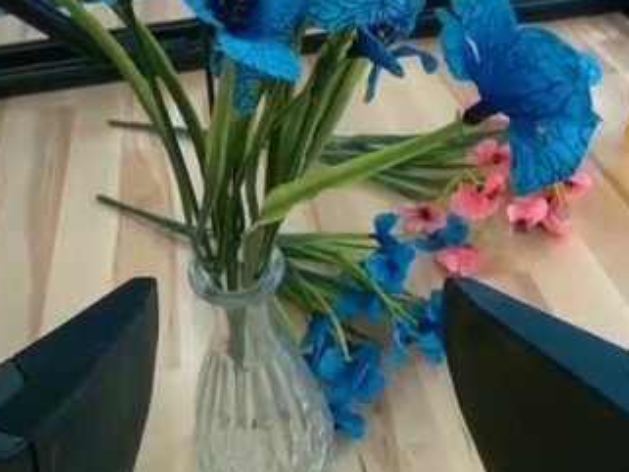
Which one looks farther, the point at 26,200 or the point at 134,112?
the point at 134,112

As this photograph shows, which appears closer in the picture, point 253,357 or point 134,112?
point 253,357

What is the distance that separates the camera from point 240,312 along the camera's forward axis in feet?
0.750

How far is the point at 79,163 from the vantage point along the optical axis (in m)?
0.505

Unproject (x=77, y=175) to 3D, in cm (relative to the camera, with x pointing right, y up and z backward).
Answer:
(-19.0, 4.9, -49.2)

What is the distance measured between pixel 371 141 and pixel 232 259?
0.317 m

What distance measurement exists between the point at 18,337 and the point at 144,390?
1.079ft

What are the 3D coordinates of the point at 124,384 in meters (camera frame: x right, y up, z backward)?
(-0.025, -0.020, -0.084)

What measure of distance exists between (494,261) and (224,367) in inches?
8.90

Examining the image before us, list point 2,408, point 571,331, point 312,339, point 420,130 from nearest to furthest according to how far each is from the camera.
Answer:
point 2,408 → point 571,331 → point 312,339 → point 420,130

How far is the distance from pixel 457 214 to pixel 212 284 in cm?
21.8

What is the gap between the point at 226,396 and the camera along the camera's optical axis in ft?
0.852

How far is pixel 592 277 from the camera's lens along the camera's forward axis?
40.9 centimetres

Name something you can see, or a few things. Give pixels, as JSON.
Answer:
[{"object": "clear cut-glass vase", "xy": [259, 384]}]

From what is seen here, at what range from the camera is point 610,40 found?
612 millimetres

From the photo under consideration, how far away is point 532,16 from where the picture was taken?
2.097ft

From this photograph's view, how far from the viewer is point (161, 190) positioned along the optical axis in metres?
0.478

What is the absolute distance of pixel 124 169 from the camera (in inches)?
19.57
